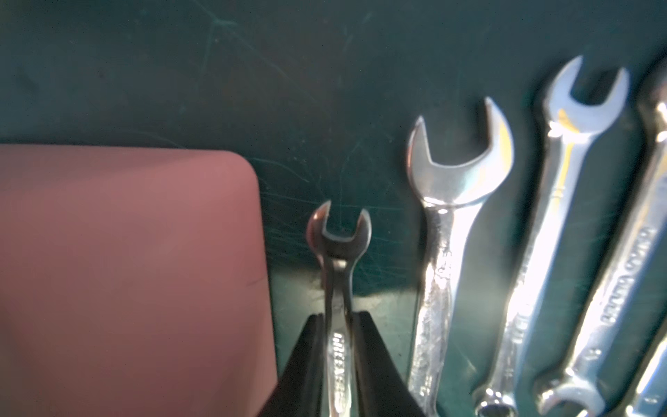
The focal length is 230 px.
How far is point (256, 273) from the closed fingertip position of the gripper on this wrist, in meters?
0.04

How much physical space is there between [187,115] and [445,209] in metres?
0.10

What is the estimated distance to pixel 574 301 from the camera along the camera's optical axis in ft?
0.31

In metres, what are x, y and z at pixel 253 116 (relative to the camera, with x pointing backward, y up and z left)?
(-0.084, 0.030, 0.028)

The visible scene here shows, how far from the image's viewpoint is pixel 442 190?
3.28 inches

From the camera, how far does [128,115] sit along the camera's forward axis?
8.8cm

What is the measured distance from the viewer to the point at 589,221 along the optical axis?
0.08 m

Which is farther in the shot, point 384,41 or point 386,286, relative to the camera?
point 386,286

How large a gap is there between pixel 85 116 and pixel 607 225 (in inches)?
7.83

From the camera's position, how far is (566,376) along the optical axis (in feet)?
0.34

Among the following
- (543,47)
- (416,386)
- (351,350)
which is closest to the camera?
(543,47)

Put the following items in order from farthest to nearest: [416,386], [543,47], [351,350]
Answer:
[416,386] → [351,350] → [543,47]

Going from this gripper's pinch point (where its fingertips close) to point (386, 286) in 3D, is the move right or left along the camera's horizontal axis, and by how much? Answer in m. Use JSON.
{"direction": "right", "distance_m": 0.019}

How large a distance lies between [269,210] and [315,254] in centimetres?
2.5

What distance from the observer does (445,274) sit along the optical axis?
0.09m

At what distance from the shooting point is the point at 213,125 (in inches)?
3.41

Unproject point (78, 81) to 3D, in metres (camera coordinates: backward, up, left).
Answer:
(-0.086, 0.042, 0.094)

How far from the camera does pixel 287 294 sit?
4.18 inches

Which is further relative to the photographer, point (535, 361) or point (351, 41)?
point (535, 361)

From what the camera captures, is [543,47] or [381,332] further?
[381,332]

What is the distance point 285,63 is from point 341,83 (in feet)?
0.07

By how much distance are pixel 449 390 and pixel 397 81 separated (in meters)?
0.13

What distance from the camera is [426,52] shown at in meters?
0.07

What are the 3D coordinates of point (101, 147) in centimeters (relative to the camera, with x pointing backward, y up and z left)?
(-8.7, 2.0, 8.6)

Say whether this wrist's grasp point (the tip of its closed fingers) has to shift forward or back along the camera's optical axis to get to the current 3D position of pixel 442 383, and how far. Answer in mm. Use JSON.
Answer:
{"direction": "forward", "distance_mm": 20}

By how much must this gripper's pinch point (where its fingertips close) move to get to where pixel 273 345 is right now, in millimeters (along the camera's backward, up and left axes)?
(-12, -9, 31)
